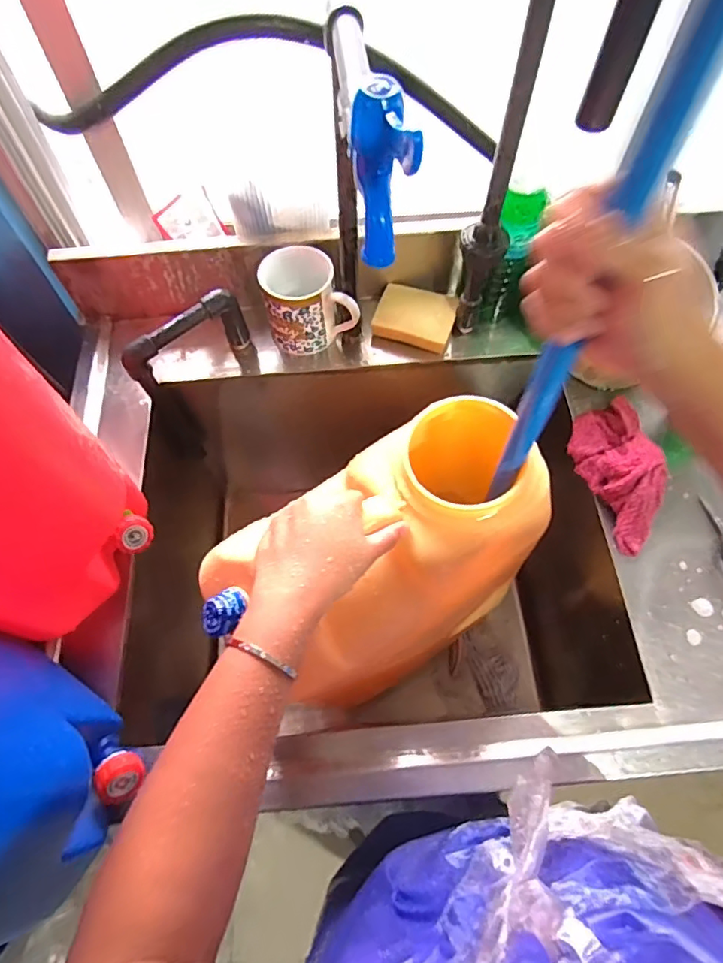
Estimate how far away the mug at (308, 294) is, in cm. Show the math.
Edge pixels: (272, 251), (329, 347)
True span ≈ 13.9 cm
Apparent span = √((329 - 272)² + (347 - 251)²) = 112 px
Focal length ≈ 530 px
Distance = focal length × true span / apparent span = 530 × 13.9 / 112 = 65.8 cm
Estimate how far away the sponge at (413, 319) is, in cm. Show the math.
Edge pixels: (376, 306), (452, 329)
True span ≈ 10.4 cm
Apparent span = √((452 - 376)² + (329 - 306)²) = 79 px
Distance = focal length × true span / apparent span = 530 × 10.4 / 79 = 69.8 cm
